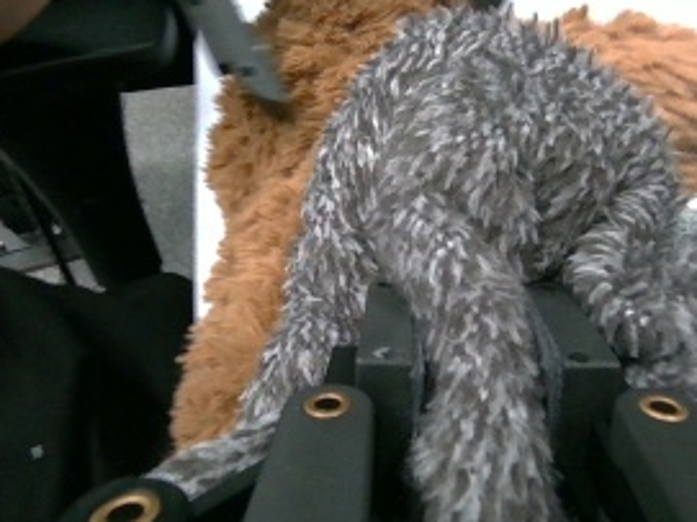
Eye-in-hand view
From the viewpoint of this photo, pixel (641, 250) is 9.2 cm away.
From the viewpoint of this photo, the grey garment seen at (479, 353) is 7.4 cm away.
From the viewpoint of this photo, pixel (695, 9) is 33.6 cm away.
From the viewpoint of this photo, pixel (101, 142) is 45.0 cm away.
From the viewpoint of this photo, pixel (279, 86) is 20.5 cm away.
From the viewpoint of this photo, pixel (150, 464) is 30.2 cm away.
